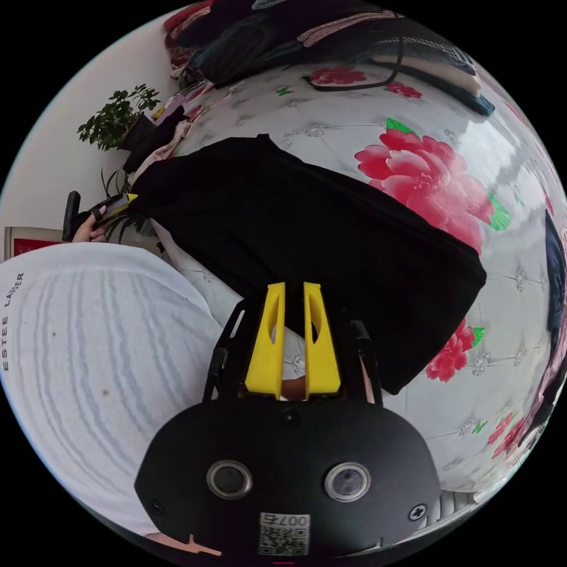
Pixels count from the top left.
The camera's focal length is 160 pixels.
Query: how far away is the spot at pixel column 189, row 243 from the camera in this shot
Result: Its depth is about 23.6 centimeters.
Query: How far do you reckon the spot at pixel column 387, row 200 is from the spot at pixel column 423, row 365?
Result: I'd say 19.3 centimeters.
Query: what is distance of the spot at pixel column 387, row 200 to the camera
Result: Roughly 15.3 centimeters from the viewpoint.
